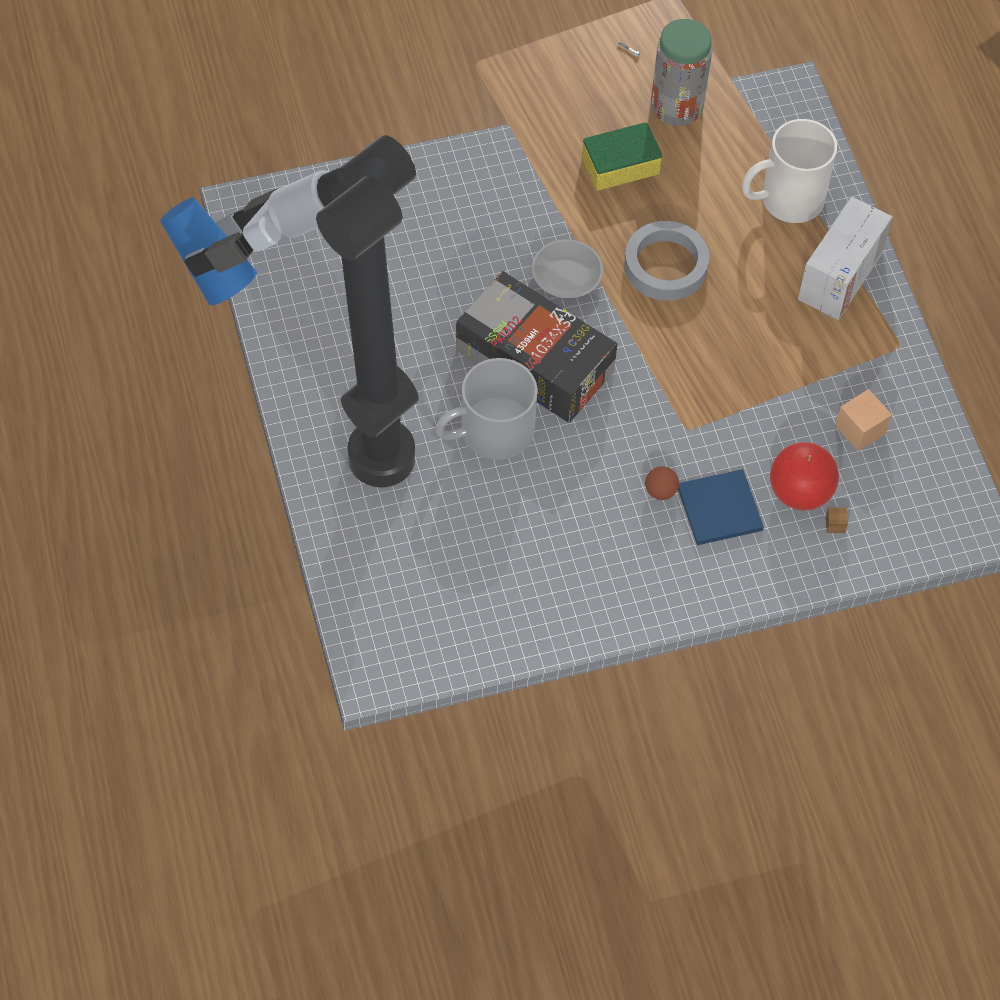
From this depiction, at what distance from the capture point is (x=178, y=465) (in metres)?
3.746

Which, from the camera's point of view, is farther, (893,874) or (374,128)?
(374,128)

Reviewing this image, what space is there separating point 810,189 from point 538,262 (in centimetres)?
34.8

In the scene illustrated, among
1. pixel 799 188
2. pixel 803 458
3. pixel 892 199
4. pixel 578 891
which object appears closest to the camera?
pixel 803 458

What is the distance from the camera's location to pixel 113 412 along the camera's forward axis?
378.9 cm

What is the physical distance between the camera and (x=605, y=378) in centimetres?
298.3

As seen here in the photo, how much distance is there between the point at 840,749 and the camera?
3542mm

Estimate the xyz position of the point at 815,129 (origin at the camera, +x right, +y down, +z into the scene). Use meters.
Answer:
(0.392, -0.460, 3.065)

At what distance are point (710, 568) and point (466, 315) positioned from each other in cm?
42.3

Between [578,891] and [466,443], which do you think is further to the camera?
[578,891]

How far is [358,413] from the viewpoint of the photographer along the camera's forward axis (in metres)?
2.794

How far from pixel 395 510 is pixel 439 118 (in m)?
1.350

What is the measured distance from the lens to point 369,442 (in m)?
2.856

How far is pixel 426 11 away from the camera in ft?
13.761

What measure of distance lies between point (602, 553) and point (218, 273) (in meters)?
0.556

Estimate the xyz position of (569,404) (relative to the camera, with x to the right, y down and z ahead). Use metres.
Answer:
(0.082, -0.113, 2.925)

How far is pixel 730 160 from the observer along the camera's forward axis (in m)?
3.160
